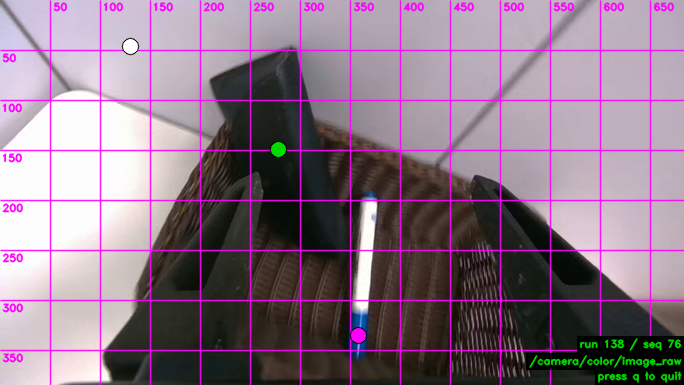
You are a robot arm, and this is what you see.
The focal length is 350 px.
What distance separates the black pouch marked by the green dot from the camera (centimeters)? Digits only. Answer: 25.5
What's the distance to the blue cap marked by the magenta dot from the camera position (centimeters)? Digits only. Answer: 31.4
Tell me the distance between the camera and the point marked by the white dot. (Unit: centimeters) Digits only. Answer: 30.4
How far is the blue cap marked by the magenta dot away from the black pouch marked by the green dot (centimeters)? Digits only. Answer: 18.2
